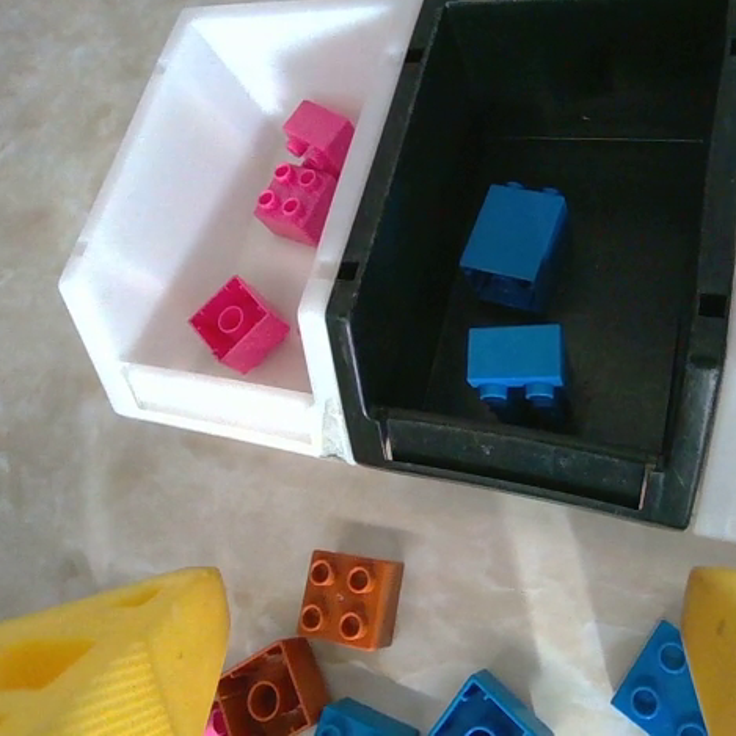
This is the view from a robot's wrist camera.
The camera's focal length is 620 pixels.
Q1. If the photo is flipped horizontally, on which side of the long blue lego at (656, 695) would the orange brick at (352, 590) appear: right or left?
A1. right

Q2. Looking from the camera, on which side of the orange brick at (352, 590) would you fail to find the long blue lego at (656, 695), right or left?
A2. left

